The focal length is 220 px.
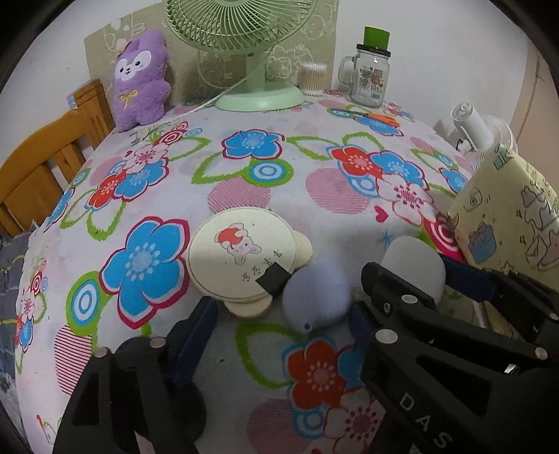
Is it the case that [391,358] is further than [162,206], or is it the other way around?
[162,206]

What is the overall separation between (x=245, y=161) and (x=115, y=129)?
15.76 inches

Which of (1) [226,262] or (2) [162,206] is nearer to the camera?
(1) [226,262]

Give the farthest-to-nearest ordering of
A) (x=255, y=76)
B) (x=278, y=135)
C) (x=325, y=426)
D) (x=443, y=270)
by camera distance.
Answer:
1. (x=255, y=76)
2. (x=278, y=135)
3. (x=443, y=270)
4. (x=325, y=426)

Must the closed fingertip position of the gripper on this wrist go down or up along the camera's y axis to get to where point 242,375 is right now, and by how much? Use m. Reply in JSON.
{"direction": "down", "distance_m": 0.035}

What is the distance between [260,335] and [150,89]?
43.9cm

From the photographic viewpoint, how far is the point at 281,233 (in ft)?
0.462

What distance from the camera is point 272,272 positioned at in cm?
12.4

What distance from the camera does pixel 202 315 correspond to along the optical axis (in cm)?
9.2

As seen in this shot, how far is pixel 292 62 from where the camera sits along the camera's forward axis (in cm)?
36.6

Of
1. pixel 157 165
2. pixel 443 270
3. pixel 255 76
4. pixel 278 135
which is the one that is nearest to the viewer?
pixel 443 270

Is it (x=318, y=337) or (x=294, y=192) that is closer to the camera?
(x=318, y=337)

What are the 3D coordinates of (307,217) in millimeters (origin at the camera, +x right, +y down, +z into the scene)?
(19, -21, 163)

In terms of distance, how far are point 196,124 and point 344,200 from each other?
261mm

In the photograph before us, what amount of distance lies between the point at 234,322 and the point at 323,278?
56mm

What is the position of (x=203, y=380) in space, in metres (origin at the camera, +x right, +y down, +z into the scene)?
(-0.043, 0.074, 0.094)

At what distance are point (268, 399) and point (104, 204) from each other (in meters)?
0.243

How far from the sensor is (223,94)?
31.4 cm

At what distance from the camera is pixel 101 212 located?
169 mm

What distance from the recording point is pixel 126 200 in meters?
0.178

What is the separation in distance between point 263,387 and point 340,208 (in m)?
0.141

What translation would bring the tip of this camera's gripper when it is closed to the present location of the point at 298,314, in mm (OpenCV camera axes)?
(9, 2, -22)

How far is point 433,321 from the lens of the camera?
0.057 m

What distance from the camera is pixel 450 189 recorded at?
0.200 m

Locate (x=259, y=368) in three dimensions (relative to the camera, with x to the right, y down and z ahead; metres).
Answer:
(-0.012, 0.066, 0.100)

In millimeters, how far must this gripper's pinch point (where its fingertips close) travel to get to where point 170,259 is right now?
83

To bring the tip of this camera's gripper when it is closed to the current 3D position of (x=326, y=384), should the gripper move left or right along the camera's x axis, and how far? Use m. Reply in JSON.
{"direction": "right", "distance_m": 0.024}
